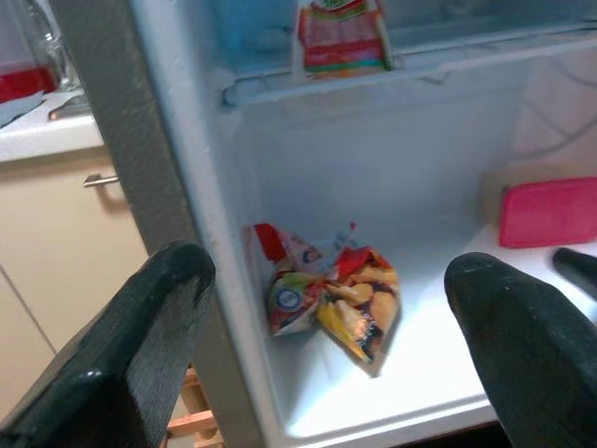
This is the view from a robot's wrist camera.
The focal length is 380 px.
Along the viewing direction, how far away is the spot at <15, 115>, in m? Roughly 0.548 metres from the viewpoint.
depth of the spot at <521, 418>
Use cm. About 7.0 centimetres from the camera.
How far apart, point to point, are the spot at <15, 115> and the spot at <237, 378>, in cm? Best guess: 57.5 centimetres.
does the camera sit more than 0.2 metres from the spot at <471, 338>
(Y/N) N
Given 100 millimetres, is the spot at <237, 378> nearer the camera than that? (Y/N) N
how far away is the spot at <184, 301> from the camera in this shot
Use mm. 82 millimetres or so.
